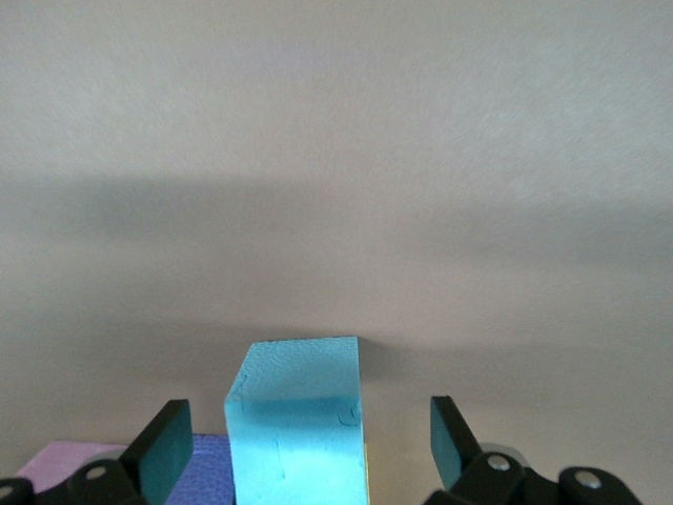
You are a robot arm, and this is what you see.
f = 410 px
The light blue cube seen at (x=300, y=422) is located 1.4 centimetres from the end effector's fingertips.
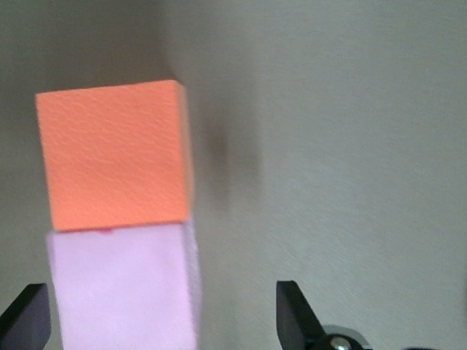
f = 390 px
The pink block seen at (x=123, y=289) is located 1.9 centimetres from the end effector's fingertips.
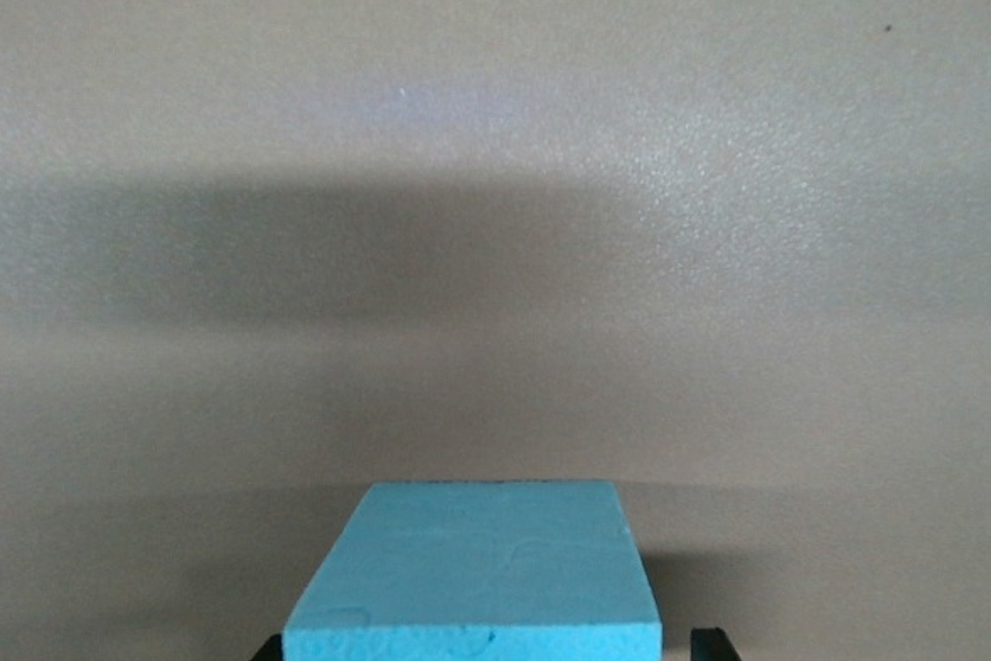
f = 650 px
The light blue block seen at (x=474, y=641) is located 6.7 centimetres from the end effector's fingertips.
